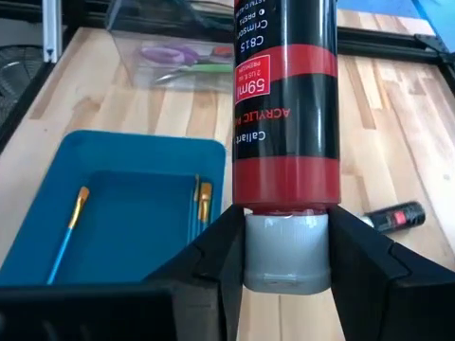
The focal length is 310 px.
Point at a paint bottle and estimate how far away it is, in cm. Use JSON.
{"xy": [285, 143], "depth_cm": 8.4}
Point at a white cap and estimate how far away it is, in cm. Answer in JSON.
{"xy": [287, 269], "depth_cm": 8.4}
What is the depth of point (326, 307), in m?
0.340
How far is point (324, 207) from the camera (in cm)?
8.9
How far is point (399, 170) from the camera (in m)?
0.468
